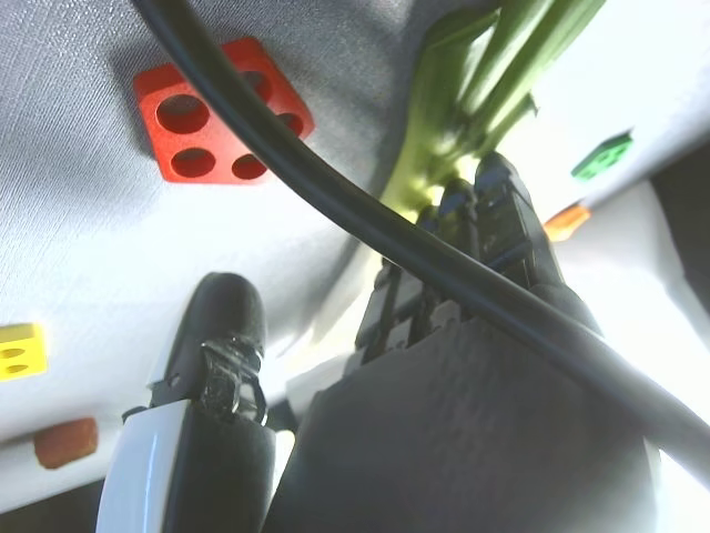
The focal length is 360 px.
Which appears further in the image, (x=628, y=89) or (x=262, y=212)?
(x=628, y=89)

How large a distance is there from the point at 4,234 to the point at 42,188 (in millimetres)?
24

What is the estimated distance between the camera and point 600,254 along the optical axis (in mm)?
490

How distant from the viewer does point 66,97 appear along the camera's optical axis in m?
0.09

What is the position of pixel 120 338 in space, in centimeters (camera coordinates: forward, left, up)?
(20.8, 14.9, -3.6)

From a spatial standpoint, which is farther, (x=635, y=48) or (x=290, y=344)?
(x=290, y=344)

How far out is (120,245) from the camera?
0.14m

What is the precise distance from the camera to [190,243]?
0.16 meters

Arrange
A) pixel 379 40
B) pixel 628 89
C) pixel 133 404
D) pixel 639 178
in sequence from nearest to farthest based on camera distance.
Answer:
pixel 379 40 → pixel 628 89 → pixel 133 404 → pixel 639 178

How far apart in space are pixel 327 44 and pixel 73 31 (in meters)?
0.06

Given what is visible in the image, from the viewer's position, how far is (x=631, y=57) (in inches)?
7.17

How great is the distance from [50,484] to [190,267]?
567 mm

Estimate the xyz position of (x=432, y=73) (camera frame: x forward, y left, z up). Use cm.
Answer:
(12.0, -1.9, 6.8)

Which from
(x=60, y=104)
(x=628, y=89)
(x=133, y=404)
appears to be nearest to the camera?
(x=60, y=104)

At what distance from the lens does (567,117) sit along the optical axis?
21.1 centimetres

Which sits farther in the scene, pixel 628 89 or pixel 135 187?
pixel 628 89

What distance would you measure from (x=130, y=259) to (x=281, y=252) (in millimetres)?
74

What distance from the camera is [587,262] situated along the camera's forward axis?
1.632 ft

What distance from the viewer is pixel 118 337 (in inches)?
8.14

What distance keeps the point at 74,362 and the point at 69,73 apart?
7.60 inches

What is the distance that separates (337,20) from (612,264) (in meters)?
0.51

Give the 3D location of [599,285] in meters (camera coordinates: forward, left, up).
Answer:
(0.494, -0.307, -0.013)

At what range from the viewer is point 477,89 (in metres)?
0.13
